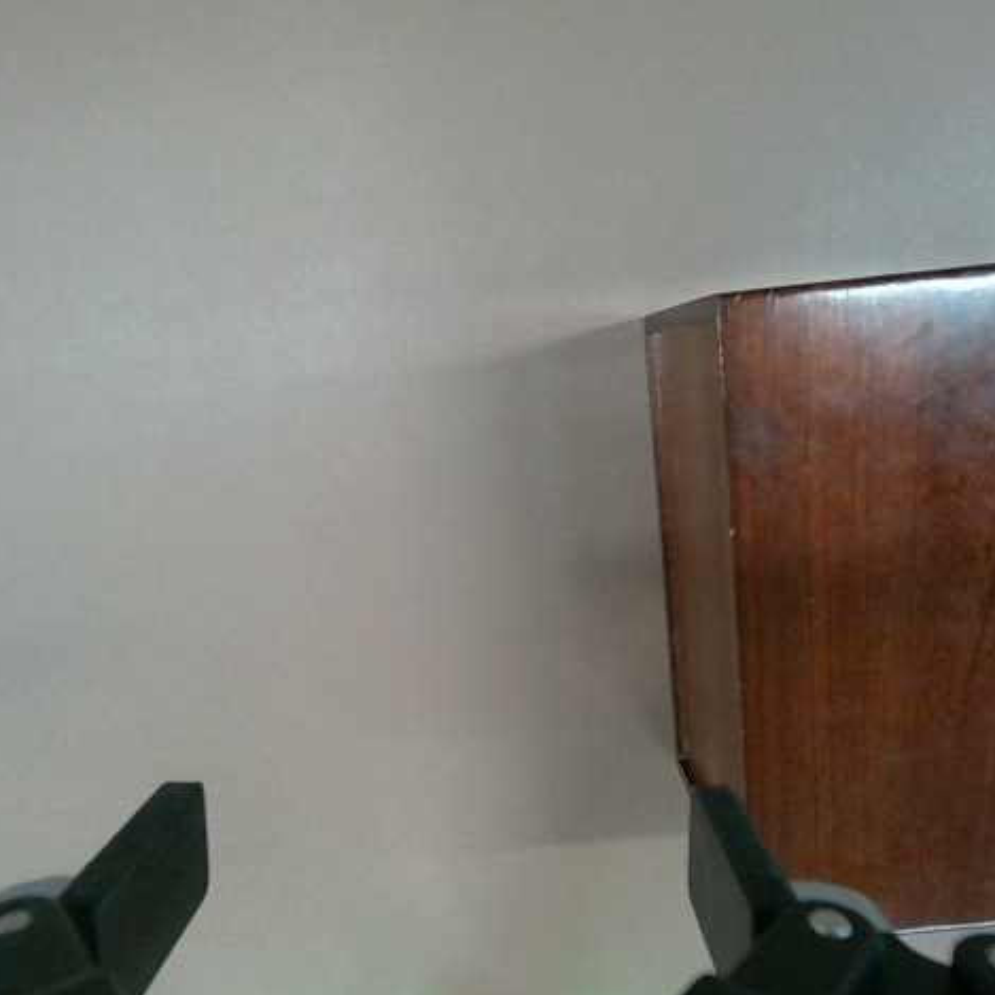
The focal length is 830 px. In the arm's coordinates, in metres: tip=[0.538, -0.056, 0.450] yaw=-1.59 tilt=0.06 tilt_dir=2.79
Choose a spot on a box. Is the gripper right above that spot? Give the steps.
Box: at (936, 597)
Going straight down, the gripper lands at: (497, 511)
Error right in the image ≈ 0.220 m
Error up in the image ≈ -0.018 m
Image right, in the arm's axes = (cos(yaw), sin(yaw)) = (cos(-1.59), sin(-1.59)) = (-0.019, -1.000)
Image up, in the arm's axes = (-sin(yaw), cos(yaw)) = (1.000, -0.019)
Move = error right × image right + error up × image up = 0.220 × (-0.019, -1.000) + (-0.018) × (1.000, -0.019) = (-0.022, -0.220) m
Goal = tip + move = (0.538, -0.056) + (-0.022, -0.220) = (0.516, -0.276) m
Length of the move = √((-0.022)² + (-0.220)²) = 0.221 m
Lined up (within 0.02 m)? 0.221 ≥ 0.02, so no
